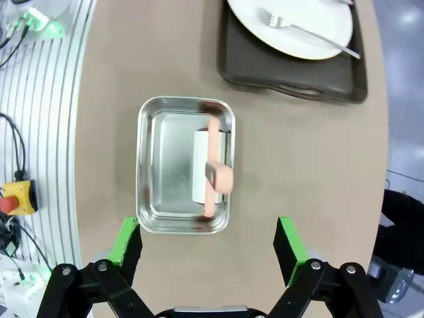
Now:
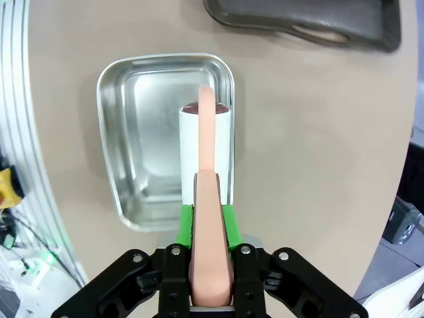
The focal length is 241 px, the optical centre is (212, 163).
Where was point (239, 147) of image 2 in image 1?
[235, 176]
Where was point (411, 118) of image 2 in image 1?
[384, 159]
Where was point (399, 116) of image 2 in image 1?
[372, 158]
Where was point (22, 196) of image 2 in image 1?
[35, 209]
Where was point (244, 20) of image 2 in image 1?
[243, 80]
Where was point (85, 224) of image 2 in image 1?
[98, 231]
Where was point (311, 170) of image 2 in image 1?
[294, 201]
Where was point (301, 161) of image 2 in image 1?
[286, 192]
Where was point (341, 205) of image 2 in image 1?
[323, 235]
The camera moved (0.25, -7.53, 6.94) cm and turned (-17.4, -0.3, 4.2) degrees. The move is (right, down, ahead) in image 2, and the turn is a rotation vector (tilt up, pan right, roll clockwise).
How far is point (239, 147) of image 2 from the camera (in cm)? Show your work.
Match in image 1: (235, 176)
Lens distortion: small
Without the rotation = (235, 176) rotated by (17.4, 0.3, -4.2) degrees = (235, 100)
Shift in y = 100 - 147 = -47 px
Pixels from centre = 100 - 163 = -63 px
Depth = (focal length * move down - pixels from centre * move ahead) / shift = (241 * (-7.53) - (-63) * 6.94) / (-47) = (-1814.73 - (-437.22)) / (-47) = -1377.51 / (-47) = 29.3 cm
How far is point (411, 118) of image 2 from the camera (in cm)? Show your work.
Match in image 1: (384, 159)
Lens distortion: too large to triangulate
Estimated depth ~ 31.4 cm
